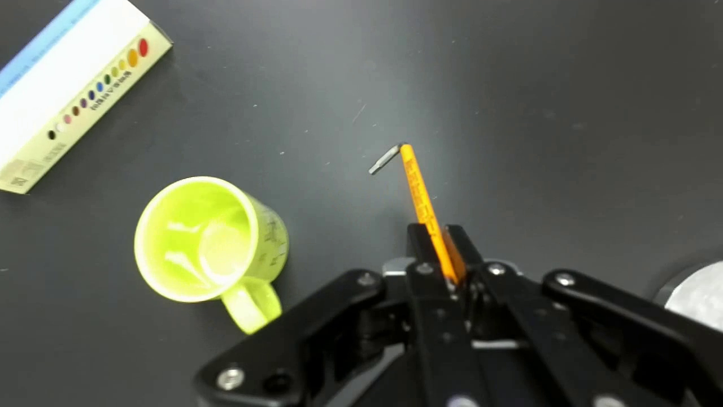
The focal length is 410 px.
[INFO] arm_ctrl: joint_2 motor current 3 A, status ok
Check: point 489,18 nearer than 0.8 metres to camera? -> yes
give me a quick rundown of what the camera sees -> A black gripper is holding an orange tool with a bent metal tip over a dark tabletop. A bright green mug sits to the left, with a white and blue box with coloured dots above it. Part of a round white object shows at the right edge.
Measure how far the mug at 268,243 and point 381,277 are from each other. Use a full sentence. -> The 3D distance between the mug at 268,243 and point 381,277 comes to 0.201 metres.
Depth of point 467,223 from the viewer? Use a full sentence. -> The distance between the camera and point 467,223 comes out to 0.371 metres.
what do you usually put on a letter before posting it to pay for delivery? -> A postage stamp
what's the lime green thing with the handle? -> It's a mug.
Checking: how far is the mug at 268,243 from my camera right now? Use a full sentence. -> The range from the camera to the mug at 268,243 is 0.309 metres.
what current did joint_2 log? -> Joint_2 logged a motor current of 3 A.
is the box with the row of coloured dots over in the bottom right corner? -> No, that box is in the upper left corner.
